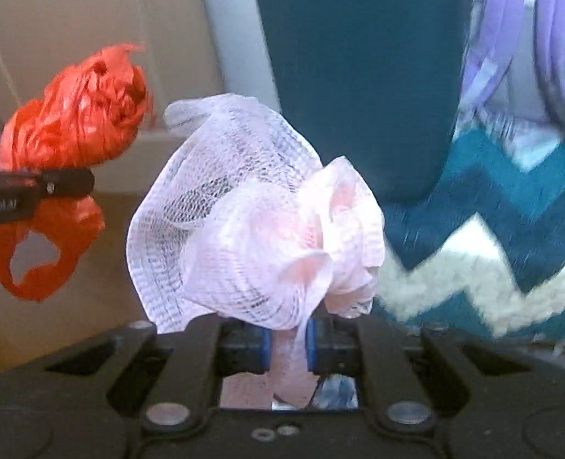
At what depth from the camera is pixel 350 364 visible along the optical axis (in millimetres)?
91

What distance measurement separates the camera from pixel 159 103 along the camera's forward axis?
0.91m

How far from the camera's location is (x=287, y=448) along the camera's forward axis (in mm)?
52

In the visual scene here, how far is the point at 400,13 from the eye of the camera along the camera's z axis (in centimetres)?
29.8

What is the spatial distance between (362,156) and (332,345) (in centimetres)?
37.1

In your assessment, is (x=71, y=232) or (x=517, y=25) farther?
(x=517, y=25)

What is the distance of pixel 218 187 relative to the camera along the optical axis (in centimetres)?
13.8

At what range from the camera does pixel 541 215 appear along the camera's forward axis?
0.42 m

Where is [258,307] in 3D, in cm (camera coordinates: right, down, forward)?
(-0.6, 2.0, 10.5)

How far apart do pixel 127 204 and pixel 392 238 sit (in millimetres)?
923

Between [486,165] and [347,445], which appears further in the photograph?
[486,165]

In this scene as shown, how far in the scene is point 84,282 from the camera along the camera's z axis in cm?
97.1

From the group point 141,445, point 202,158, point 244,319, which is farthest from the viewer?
point 202,158

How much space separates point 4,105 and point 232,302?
4.182 feet

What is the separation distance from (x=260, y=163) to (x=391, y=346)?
0.255ft

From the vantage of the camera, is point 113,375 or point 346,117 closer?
point 113,375

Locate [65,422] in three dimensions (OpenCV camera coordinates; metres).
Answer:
(-0.034, 0.031, 0.052)

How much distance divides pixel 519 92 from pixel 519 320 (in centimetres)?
33.6

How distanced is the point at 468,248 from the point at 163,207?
14.61 inches

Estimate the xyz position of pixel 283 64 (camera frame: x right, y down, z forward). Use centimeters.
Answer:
(0.0, -17.1, 40.1)

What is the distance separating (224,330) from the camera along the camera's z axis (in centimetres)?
9.7

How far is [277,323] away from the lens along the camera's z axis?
10.5cm

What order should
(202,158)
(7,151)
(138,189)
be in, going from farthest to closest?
(138,189), (7,151), (202,158)
